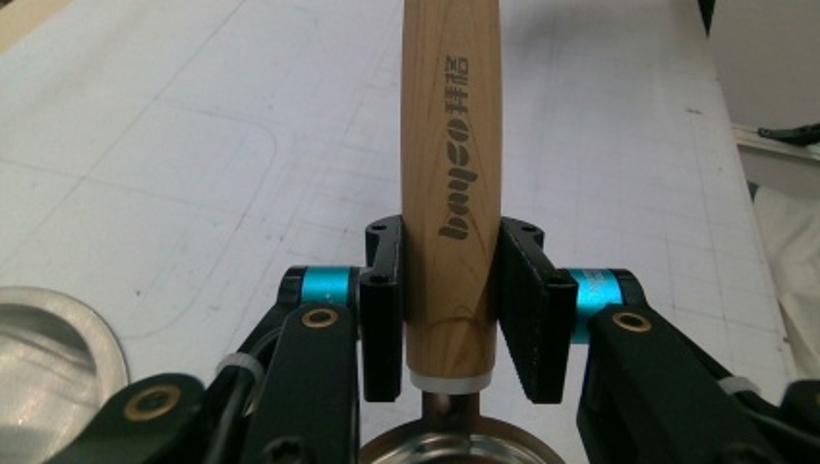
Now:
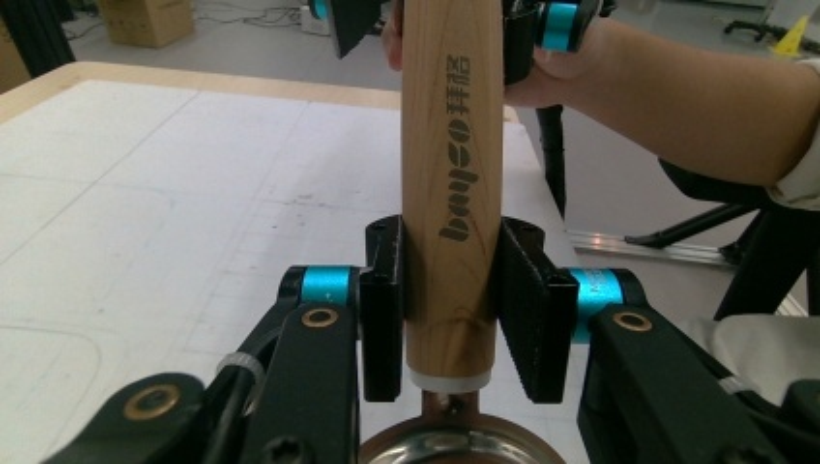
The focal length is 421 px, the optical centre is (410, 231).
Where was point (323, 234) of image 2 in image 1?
hidden
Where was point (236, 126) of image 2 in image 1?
out of view
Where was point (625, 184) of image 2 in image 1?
[779, 65]
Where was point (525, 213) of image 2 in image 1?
[672, 57]
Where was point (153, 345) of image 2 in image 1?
[315, 139]
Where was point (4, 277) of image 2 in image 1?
[192, 75]
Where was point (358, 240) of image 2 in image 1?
hidden
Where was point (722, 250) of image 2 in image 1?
out of view
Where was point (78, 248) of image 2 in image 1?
[242, 56]
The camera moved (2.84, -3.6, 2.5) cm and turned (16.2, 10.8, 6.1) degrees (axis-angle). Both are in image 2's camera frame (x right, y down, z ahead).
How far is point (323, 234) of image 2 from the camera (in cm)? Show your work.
Same point in image 1: hidden, so can't triangulate
Depth ≈ 30.5 cm
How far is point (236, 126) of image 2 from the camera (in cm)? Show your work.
Same point in image 1: out of view, so can't triangulate
Depth ≈ 41.7 cm
